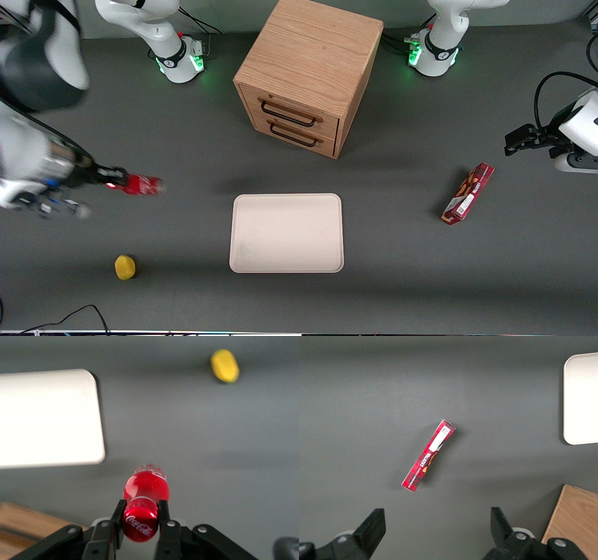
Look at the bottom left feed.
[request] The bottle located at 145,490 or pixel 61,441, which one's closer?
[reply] The bottle located at 145,490 is in front.
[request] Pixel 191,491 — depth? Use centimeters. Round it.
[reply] About 56 centimeters.
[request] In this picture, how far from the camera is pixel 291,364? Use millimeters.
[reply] Somewhere near 478 millimeters.
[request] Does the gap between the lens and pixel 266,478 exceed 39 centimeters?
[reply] yes
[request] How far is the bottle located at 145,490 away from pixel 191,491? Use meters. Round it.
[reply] Roughly 0.44 meters in a straight line.
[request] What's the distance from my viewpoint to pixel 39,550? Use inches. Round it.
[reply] Around 3 inches.
